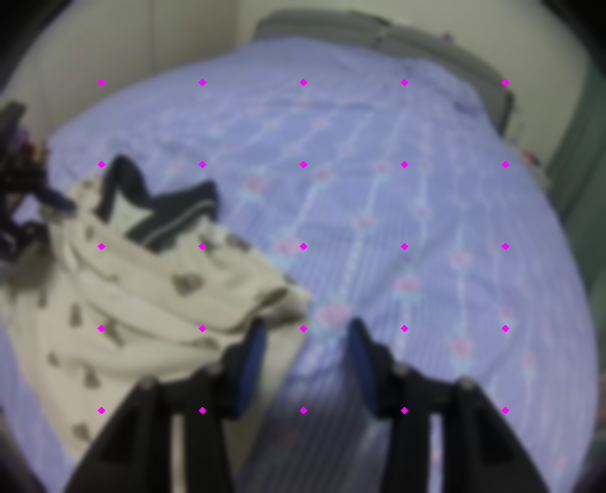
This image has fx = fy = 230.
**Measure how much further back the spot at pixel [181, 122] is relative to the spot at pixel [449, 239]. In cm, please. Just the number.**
6.8

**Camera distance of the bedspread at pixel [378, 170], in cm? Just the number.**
23.5

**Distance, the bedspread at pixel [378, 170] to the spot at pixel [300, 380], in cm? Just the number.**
21.8

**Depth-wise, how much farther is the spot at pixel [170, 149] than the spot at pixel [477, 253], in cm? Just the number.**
3.3

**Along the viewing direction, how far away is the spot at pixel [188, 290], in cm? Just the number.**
13.1

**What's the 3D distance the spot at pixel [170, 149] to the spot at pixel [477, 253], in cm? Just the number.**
35.6

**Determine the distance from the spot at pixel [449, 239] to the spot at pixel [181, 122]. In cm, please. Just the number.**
36.9

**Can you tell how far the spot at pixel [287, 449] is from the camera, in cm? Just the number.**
10.1

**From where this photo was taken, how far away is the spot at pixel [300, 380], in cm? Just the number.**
12.4

